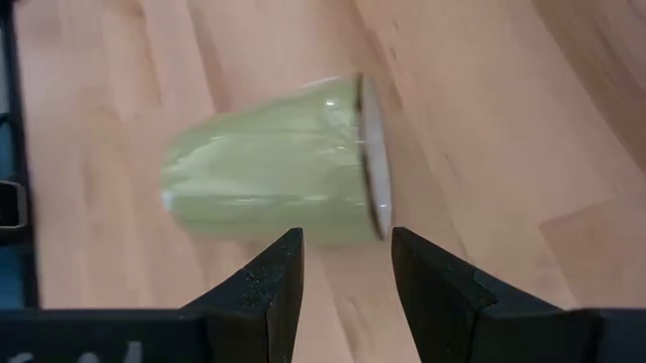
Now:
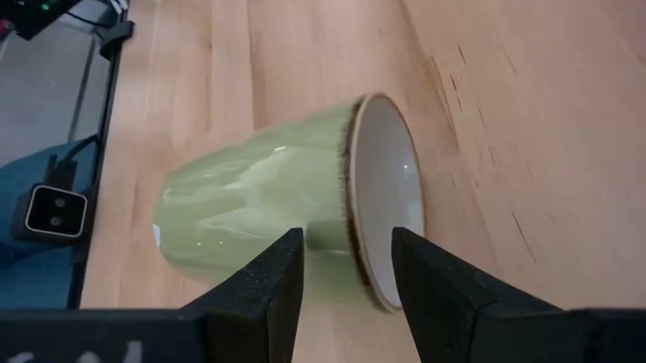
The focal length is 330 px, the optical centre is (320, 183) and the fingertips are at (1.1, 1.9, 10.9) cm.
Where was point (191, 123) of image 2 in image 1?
[136, 95]
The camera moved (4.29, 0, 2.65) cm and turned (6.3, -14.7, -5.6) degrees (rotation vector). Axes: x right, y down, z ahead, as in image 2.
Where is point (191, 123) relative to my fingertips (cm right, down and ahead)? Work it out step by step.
Same point in image 1: (136, 95)
Lens distortion: small
With the camera's turn undone = (136, 95) rotated by (-6.3, 14.7, 5.6) degrees = (244, 128)
Shift in x = 244 - 191 = 53 px
Pixels from centre = 244 - 320 = -76 px
Depth = (focal length · move right - pixels from centre · move ahead) / shift = (330 · 4.29 - (-76) · 2.65) / 53 = (1415.7 - (-201.4)) / 53 = 1617.1 / 53 = 30.5 cm
Right of the camera = (x - centre x) · depth / focal length = (191 - 320) · 30.5 / 330 = -11.9 cm
Down from the camera = (y - centre y) · depth / focal length = (123 - 183) · 30.5 / 330 = -5.5 cm
From the fingertips = (right, down, depth) - fingertips = (-11.9, -5.5, 30.5) - (1.1, 1.9, 10.9) = (-13.0, -7.4, 19.6) cm
Between the fingers? no
